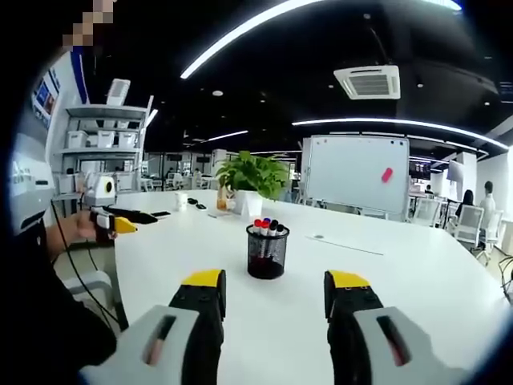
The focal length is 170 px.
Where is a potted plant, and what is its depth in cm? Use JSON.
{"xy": [246, 174], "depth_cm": 77.7}
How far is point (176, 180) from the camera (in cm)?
536.1
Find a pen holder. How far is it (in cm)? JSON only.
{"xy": [266, 250], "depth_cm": 31.2}
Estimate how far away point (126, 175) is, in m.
1.695
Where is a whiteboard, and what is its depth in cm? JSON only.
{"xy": [348, 166], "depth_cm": 128.0}
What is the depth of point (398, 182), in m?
1.002
